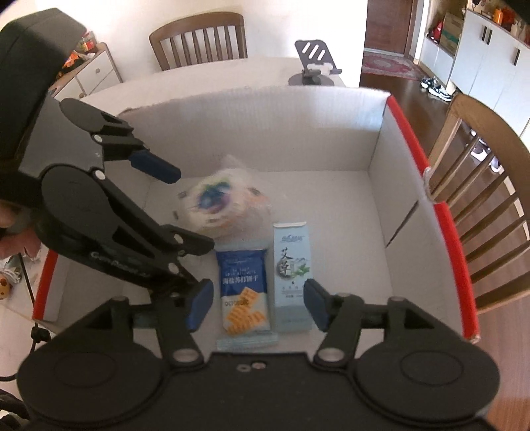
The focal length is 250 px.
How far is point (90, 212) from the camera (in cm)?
9.5
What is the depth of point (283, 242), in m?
0.202
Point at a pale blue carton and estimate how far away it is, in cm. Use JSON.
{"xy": [293, 264], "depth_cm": 19.1}
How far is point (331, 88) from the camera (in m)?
0.186
